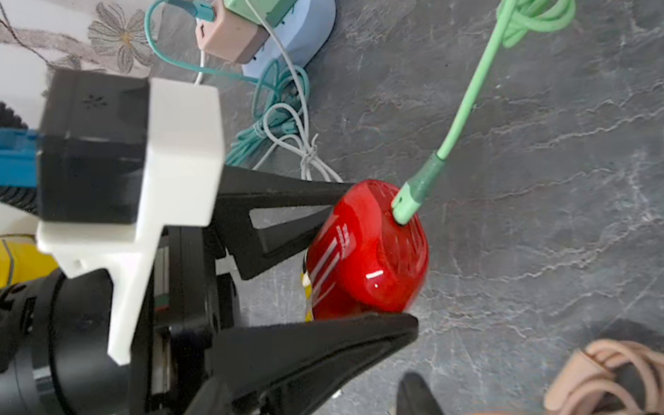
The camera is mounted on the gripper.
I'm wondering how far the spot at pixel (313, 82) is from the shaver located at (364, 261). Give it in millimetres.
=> A straight line from the shaver located at (364, 261) to the spot at pixel (313, 82) would be 224 millimetres long.
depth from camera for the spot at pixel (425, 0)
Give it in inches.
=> The spot at pixel (425, 0) sits 11.5 inches from the camera.
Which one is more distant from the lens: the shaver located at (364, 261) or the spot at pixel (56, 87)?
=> Between the spot at pixel (56, 87) and the shaver located at (364, 261), the one that lies farther from the camera is the shaver located at (364, 261).
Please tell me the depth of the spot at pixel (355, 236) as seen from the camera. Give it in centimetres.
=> The spot at pixel (355, 236) appears at a camera distance of 18.0 centimetres.
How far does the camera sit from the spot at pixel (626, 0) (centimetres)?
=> The spot at pixel (626, 0) sits 20.6 centimetres from the camera.
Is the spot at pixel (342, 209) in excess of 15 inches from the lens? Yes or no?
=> No.
